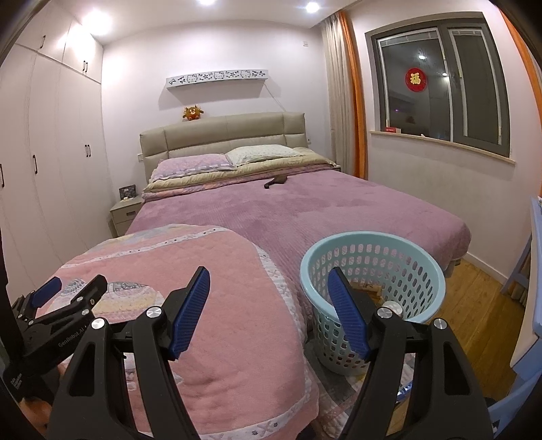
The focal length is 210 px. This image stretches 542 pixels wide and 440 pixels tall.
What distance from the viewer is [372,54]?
1586 millimetres

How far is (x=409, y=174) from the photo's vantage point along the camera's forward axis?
1.676 meters

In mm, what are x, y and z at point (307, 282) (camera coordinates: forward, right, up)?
(306, 55, -95)

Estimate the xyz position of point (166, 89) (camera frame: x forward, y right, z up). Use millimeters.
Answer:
(1780, -1165, 1458)

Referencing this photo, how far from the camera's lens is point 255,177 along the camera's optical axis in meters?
1.680

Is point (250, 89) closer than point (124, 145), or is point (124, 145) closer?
point (124, 145)

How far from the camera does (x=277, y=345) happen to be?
7.84 inches

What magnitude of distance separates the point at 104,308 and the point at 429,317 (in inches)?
19.25

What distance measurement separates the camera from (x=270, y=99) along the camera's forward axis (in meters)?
2.239

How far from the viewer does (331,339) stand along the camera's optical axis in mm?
296

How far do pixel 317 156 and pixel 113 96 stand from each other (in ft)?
7.924

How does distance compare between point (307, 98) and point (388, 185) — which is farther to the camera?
point (307, 98)

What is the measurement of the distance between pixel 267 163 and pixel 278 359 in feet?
5.502

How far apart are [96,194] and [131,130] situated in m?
0.828

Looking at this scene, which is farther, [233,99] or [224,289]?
[233,99]

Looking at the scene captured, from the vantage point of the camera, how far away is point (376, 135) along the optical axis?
196.0 centimetres

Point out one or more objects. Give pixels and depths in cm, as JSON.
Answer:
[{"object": "light blue perforated plastic basket", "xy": [420, 267], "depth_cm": 33.4}]

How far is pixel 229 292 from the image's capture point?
27.9 cm
